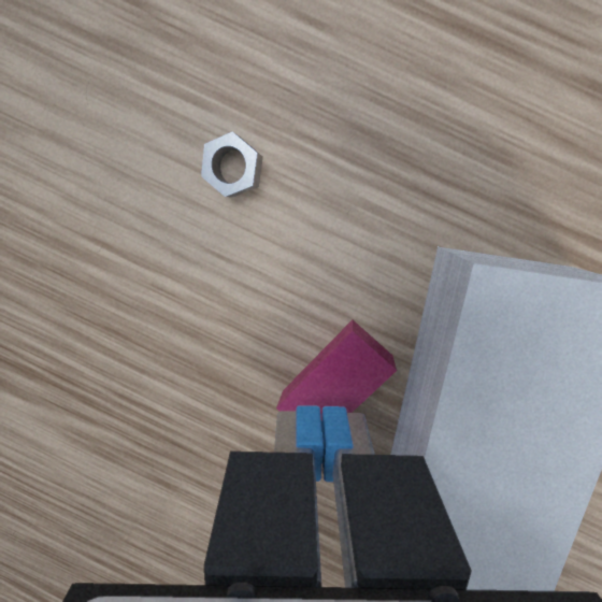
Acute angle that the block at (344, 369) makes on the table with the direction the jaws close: 51°
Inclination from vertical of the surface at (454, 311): 0°
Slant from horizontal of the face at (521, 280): 0°
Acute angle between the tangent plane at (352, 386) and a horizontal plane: 0°
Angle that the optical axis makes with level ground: 75°
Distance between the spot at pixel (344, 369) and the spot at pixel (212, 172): 8.7 cm
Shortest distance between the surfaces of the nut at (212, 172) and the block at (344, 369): 6.4 cm
